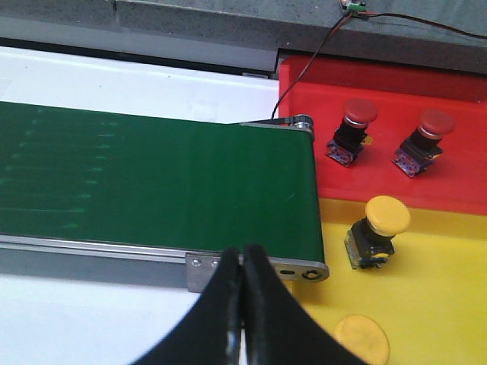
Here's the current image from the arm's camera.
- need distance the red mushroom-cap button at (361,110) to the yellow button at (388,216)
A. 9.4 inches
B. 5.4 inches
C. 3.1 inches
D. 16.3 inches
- B
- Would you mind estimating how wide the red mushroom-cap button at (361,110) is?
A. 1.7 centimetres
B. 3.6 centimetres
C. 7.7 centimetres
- B
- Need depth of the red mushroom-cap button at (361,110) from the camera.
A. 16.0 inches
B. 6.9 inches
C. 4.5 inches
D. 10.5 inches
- A
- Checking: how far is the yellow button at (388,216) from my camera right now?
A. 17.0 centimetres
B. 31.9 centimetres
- B
